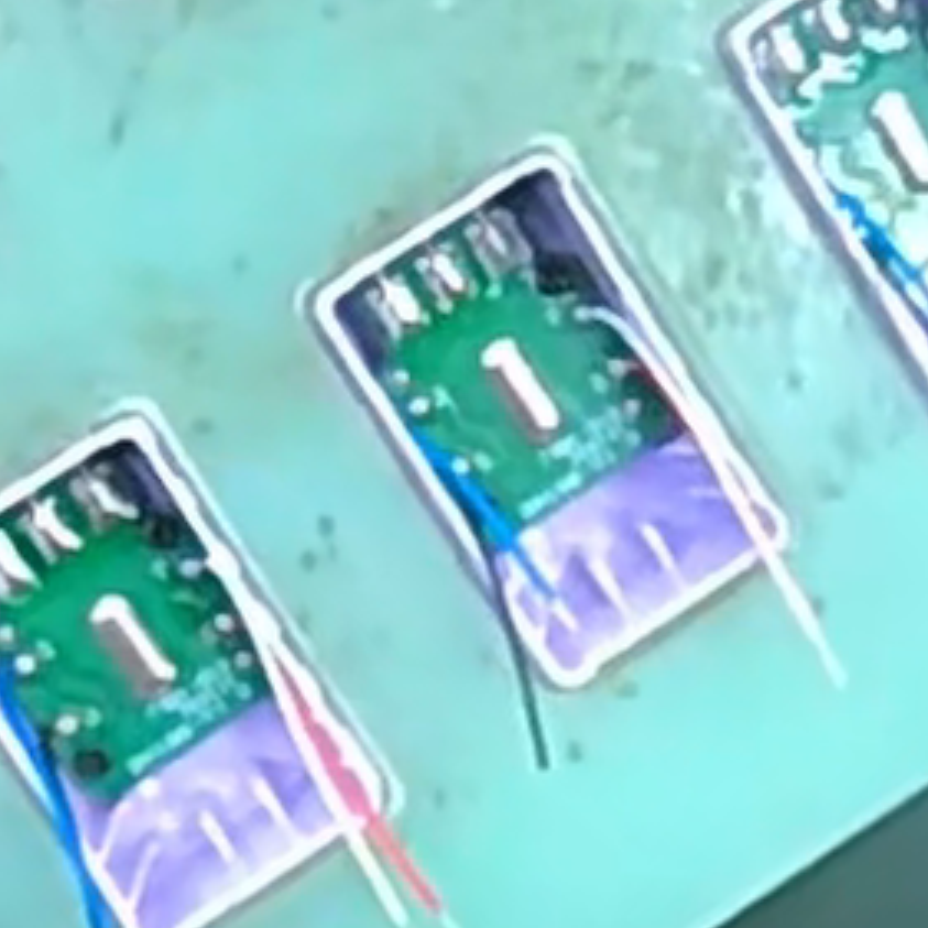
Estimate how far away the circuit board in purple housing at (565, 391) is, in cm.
15.9
